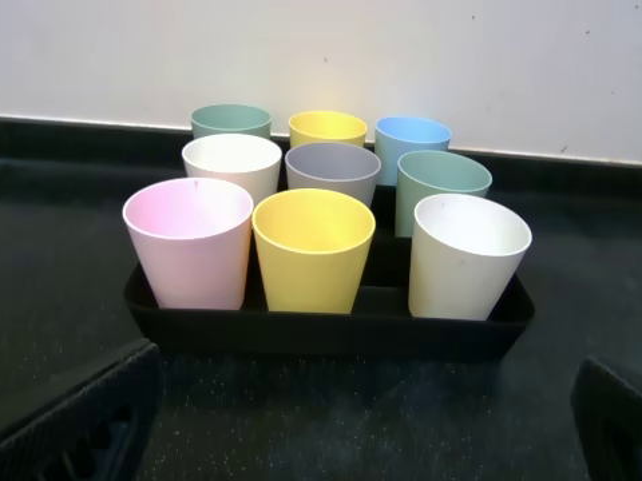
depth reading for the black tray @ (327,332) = 283 mm
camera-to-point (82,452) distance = 75 mm
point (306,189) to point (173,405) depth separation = 47 mm
